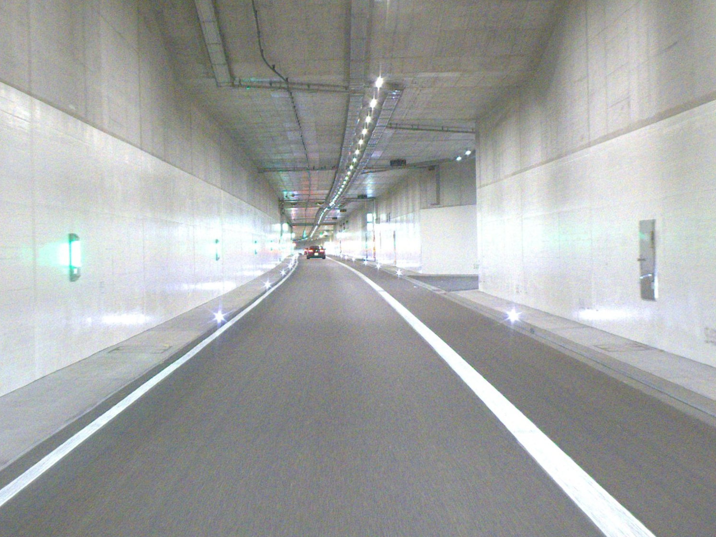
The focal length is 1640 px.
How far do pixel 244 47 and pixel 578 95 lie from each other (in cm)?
670

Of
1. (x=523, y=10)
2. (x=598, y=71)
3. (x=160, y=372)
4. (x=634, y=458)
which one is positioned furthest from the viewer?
(x=523, y=10)

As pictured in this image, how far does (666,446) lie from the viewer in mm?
11864

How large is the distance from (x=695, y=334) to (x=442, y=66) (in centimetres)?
1466

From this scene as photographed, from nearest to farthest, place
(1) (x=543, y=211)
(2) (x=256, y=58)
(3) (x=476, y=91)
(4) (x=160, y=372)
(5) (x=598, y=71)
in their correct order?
(4) (x=160, y=372)
(5) (x=598, y=71)
(2) (x=256, y=58)
(1) (x=543, y=211)
(3) (x=476, y=91)

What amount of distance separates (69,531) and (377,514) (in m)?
1.69

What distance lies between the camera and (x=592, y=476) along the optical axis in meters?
10.5

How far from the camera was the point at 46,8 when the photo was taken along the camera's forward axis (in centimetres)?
1779

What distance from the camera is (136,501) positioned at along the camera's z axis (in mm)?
9532

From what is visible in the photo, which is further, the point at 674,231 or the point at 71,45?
the point at 674,231

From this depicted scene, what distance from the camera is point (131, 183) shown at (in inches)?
957

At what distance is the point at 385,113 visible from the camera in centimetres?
4579

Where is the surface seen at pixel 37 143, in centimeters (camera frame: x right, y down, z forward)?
(-333, -129, 1698)

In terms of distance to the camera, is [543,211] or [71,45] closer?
[71,45]

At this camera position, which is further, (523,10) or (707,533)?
(523,10)

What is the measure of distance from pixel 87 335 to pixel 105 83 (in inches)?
156

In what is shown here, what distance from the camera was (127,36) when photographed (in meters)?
24.2

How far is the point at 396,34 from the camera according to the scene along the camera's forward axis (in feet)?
104

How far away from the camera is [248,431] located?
12941mm

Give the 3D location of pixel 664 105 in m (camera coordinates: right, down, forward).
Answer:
(4.15, -2.20, 22.23)

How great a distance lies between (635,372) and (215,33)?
50.4ft

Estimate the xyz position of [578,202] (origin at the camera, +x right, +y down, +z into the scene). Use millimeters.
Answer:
(4115, -1213, 30568)

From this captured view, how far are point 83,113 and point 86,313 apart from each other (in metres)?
2.43
